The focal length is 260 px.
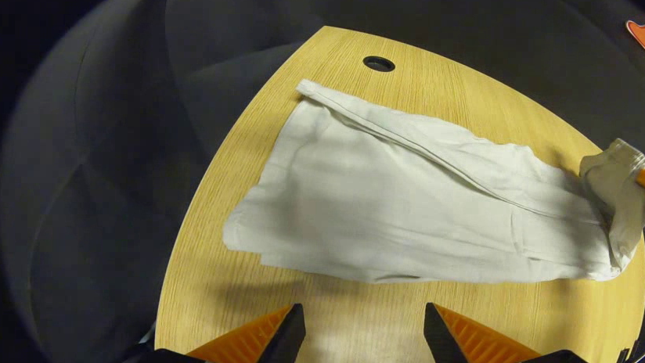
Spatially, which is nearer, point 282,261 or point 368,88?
point 282,261

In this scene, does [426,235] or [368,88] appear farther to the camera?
[368,88]

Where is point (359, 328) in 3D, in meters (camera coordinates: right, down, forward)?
(0.019, 0.101, 0.125)

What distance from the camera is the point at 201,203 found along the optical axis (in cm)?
15.8

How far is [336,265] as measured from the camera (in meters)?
0.143

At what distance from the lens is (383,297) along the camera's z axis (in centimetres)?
13.6

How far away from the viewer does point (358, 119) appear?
7.59 inches

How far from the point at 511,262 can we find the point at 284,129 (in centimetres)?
21.6

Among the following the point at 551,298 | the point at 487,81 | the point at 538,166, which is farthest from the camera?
the point at 487,81

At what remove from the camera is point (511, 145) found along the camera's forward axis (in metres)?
0.209

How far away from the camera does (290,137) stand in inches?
7.44

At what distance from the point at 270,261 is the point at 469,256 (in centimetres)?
13.6

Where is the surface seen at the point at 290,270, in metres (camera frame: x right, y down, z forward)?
(-0.021, 0.060, 0.143)

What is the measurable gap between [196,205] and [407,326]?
0.167m

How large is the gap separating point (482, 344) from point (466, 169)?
15.4cm

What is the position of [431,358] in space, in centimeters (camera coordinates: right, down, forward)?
(6.7, 13.1, 11.2)

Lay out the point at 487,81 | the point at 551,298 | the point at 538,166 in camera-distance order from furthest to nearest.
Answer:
the point at 487,81 > the point at 538,166 > the point at 551,298

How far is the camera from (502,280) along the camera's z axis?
0.139 metres

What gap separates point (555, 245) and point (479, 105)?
206 millimetres

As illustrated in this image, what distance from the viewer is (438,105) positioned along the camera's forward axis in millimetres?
238

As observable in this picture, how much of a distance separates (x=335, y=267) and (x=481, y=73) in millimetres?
391

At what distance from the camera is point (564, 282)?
13.8 centimetres

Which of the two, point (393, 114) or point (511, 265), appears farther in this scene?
point (393, 114)
